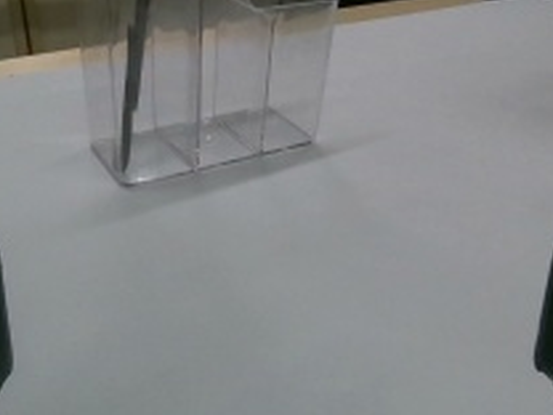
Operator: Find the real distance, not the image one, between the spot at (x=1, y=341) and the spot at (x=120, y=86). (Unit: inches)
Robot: Roughly 8.0 inches in a straight line.
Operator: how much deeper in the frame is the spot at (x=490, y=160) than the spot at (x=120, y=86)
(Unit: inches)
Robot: The gap is 3.7 inches.
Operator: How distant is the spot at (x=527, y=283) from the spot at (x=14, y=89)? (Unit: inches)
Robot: Estimated: 13.3 inches.
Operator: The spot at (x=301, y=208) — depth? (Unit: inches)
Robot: 11.7 inches, roughly.
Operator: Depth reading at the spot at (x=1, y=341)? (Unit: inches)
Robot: It's roughly 3.2 inches from the lens.
